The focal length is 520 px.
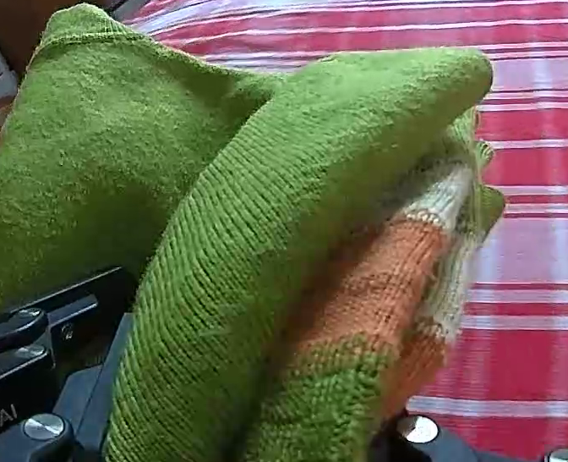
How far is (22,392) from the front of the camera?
0.318 feet

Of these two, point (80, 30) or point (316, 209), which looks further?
point (80, 30)

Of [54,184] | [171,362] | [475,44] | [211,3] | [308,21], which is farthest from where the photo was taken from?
[211,3]

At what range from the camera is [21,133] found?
176 mm

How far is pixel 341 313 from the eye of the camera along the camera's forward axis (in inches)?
3.56

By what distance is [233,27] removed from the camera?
19.65 inches

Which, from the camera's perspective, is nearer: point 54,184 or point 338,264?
point 338,264

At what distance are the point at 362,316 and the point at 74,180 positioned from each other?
110 millimetres

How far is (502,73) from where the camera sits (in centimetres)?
34.3

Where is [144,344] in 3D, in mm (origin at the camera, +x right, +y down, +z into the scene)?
(-24, 20, 88)

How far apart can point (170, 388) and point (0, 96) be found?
197.0 centimetres

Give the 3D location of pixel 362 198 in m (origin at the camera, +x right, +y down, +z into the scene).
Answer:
(0.015, -0.006, 0.100)

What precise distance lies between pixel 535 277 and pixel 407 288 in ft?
0.538

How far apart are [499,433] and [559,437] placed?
25 mm

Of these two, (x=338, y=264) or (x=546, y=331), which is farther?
(x=546, y=331)

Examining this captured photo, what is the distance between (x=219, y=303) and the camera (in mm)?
88

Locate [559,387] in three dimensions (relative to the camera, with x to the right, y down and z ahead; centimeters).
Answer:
(11.3, 6.4, 18.4)

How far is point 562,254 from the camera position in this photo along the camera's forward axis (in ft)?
0.750

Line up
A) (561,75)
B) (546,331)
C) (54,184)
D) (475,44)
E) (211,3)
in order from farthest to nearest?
(211,3) → (475,44) → (561,75) → (546,331) → (54,184)

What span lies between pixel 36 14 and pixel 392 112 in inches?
67.97

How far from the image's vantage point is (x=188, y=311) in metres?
0.088

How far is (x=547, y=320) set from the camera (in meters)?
0.208

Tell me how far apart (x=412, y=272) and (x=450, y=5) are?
0.426 metres
